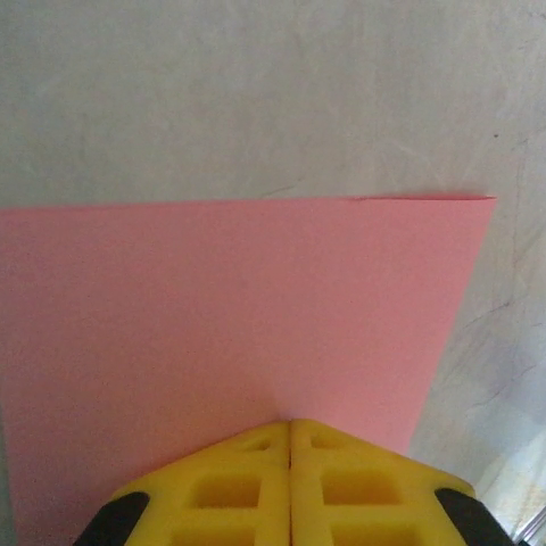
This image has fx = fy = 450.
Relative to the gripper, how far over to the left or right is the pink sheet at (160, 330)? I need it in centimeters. Left: 1.8 centimeters.
